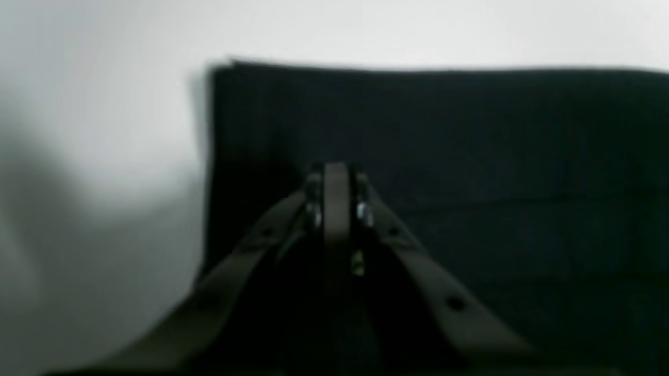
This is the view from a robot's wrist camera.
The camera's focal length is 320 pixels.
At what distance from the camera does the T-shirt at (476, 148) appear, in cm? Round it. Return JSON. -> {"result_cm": 17}
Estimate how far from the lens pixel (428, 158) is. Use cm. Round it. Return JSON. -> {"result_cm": 17}
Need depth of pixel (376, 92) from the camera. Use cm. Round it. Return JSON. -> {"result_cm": 18}
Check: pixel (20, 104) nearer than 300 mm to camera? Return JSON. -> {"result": true}
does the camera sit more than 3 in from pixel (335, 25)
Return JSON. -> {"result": true}
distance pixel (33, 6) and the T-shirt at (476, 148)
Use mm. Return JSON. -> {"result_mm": 277}
